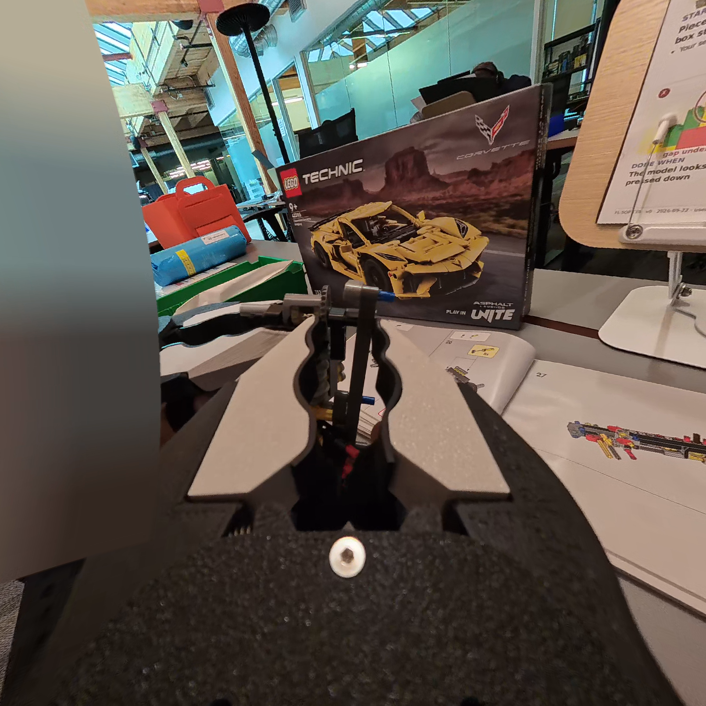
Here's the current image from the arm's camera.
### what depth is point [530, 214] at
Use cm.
Its depth is about 33.1cm.

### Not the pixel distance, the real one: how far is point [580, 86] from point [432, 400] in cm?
About 422.5cm apart.

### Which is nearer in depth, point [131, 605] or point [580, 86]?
Closer: point [131, 605]

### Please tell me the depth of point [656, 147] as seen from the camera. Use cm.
Approximately 25.9cm.

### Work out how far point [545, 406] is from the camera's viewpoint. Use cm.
Looks like 29.4cm.

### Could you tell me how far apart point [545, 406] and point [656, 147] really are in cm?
Roughly 24.7cm.

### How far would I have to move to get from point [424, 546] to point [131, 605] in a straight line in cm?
Somewhere around 4.6cm.

